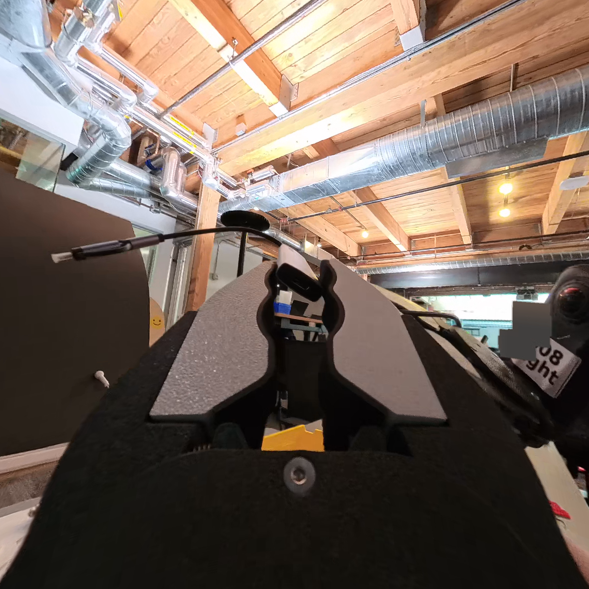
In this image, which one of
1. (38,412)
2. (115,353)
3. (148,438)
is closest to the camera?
(148,438)

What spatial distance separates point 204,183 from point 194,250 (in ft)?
2.498

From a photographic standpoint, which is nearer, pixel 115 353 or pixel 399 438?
pixel 399 438

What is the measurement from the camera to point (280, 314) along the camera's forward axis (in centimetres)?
259.3

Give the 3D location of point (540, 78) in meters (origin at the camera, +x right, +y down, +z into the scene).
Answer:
(2.257, -1.982, 2.342)

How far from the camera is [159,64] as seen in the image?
2.589 meters

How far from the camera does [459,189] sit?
12.204 ft

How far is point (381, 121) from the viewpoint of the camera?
3.000 metres

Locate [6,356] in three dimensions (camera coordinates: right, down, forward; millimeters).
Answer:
(-332, 69, 333)

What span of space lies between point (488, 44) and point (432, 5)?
0.623 metres

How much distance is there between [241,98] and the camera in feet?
9.439

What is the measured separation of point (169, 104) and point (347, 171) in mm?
2129

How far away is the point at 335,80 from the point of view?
2.378 meters

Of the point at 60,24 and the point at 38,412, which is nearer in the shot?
the point at 38,412

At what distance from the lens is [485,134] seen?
198.9 cm

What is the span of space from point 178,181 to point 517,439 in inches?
153.58

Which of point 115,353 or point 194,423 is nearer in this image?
point 194,423

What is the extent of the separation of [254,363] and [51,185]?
3.089 meters

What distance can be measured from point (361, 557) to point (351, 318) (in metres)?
0.059

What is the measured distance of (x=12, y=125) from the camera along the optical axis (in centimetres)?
279.4

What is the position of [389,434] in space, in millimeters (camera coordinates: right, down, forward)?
(22, 32, 64)

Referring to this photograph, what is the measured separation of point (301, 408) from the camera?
1473 mm

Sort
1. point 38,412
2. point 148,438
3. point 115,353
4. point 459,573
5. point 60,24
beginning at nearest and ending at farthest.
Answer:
point 459,573, point 148,438, point 38,412, point 115,353, point 60,24
